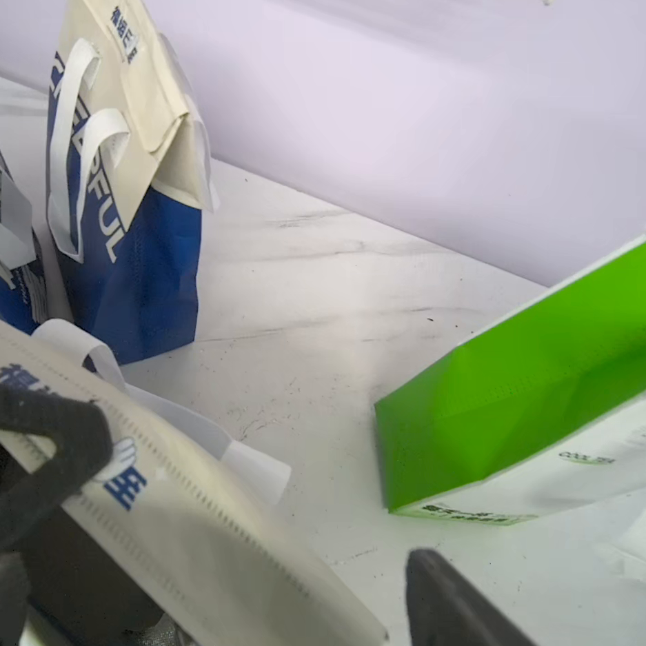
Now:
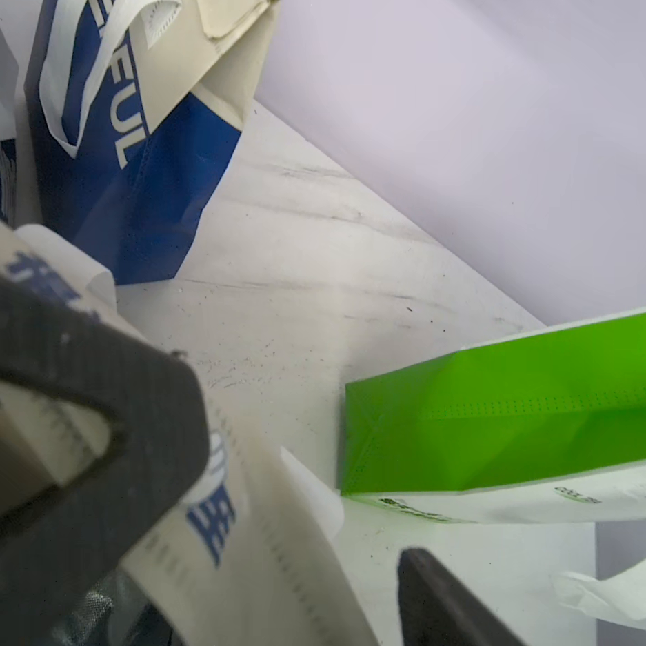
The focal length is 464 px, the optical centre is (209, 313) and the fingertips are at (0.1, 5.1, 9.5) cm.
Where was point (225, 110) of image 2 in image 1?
[184, 197]
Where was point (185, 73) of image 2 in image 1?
[139, 181]
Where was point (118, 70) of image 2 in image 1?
[98, 189]
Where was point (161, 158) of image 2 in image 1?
[151, 244]
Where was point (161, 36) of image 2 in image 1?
[121, 157]
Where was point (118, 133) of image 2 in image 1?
[106, 236]
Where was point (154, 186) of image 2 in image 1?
[153, 268]
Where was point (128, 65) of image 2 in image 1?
[105, 184]
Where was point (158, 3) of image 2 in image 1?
[113, 135]
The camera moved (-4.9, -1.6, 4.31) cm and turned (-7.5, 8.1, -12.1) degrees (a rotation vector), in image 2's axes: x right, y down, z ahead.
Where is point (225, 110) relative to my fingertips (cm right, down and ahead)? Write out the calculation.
Same point in image 1: (184, 197)
Lens distortion: small
Corrected for the turn = (184, 197) rotated by (7.5, -8.1, 12.1) degrees = (148, 118)
Shift in x = 148 - 225 = -77 px
Pixels from centre = 148 - 209 = -61 px
Depth = (focal length * move right - pixels from centre * move ahead) / shift = (464 * (-4.9) - (-61) * 4.31) / (-77) = (-2273.6 - (-262.91)) / (-77) = -2010.69 / (-77) = 26.1 cm
Right of the camera: about 0.9 cm
Down from the camera: about -10.6 cm
From the fingertips = (right, down, depth) - fingertips = (0.9, -10.6, 26.1) - (0.1, 5.1, 9.5) = (0.8, -15.7, 16.6) cm
Between the fingers? no
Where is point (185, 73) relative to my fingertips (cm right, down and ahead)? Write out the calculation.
Same point in image 1: (139, 181)
Lens distortion: small
Corrected for the turn = (139, 181) rotated by (7.5, -8.1, 12.1) degrees = (104, 88)
Shift in x = 104 - 185 = -81 px
Pixels from centre = 104 - 209 = -105 px
Depth = (focal length * move right - pixels from centre * move ahead) / shift = (464 * (-4.9) - (-105) * 4.31) / (-81) = (-2273.6 - (-452.55)) / (-81) = -1821.05 / (-81) = 22.5 cm
Right of the camera: about -1.2 cm
Down from the camera: about -10.8 cm
From the fingertips = (right, down, depth) - fingertips = (-1.2, -10.8, 22.5) - (0.1, 5.1, 9.5) = (-1.3, -15.9, 13.0) cm
Between the fingers? no
